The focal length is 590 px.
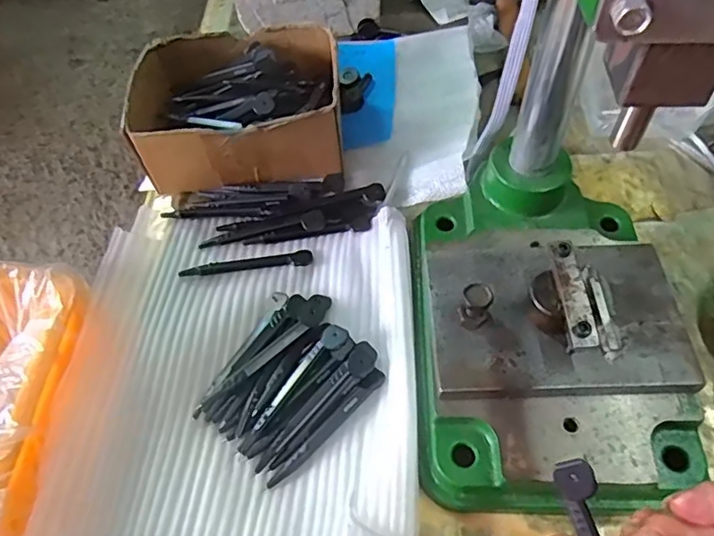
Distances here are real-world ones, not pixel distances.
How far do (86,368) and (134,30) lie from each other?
1.365m

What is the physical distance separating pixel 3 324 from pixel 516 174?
0.379 meters

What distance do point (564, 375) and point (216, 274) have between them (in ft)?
0.835

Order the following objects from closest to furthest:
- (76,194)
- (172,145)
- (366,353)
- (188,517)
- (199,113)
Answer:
1. (188,517)
2. (366,353)
3. (172,145)
4. (199,113)
5. (76,194)

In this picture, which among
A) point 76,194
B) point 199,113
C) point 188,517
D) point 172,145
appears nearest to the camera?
point 188,517

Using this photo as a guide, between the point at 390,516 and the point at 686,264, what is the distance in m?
0.290

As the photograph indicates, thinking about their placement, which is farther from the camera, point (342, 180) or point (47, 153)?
point (47, 153)

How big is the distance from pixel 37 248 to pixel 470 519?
3.510 ft

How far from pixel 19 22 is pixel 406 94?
141.2 cm

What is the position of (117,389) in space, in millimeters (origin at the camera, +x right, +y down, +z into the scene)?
(-155, 78, 381)

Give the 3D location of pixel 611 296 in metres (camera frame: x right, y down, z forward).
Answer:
(0.157, 0.017, 0.363)

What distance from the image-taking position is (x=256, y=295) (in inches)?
16.93

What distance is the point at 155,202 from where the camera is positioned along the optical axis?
500 mm

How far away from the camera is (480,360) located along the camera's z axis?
34.3 cm

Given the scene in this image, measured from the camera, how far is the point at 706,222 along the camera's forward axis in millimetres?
455

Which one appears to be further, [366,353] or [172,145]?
[172,145]

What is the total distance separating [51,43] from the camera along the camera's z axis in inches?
57.59

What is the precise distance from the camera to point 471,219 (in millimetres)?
428

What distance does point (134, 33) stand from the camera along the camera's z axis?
1.493 m

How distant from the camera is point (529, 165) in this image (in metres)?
0.405

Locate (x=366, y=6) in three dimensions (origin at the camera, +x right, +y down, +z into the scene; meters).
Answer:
(0.010, -0.259, 0.584)

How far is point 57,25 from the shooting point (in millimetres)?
1507

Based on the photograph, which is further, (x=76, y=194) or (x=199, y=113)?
(x=76, y=194)
